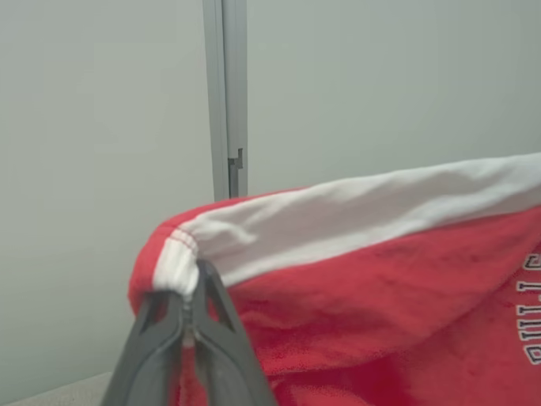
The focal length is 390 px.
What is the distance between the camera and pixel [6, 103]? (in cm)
It's 45.2 cm away.
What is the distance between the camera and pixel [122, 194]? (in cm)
It's 56.7 cm away.
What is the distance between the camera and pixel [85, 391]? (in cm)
It's 33.9 cm away.
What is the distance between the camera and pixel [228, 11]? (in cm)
It's 58.9 cm away.
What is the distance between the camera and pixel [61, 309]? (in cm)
It's 55.8 cm away.
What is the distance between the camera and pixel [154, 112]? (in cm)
It's 56.1 cm away.
